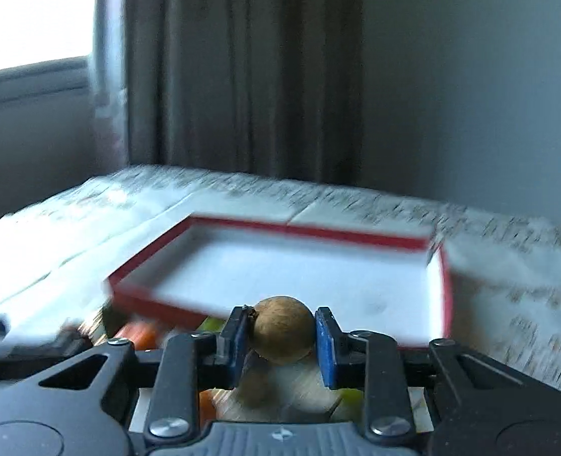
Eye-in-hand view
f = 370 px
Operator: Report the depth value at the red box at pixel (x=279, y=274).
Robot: 41.0 cm
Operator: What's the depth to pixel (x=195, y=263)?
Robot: 43.3 cm
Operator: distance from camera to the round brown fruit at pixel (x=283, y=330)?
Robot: 12.1 cm
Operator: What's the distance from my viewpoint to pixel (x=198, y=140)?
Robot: 96.0 cm
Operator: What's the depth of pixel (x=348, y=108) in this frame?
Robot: 132.4 cm
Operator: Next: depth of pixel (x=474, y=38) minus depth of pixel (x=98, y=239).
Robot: 42.8 cm
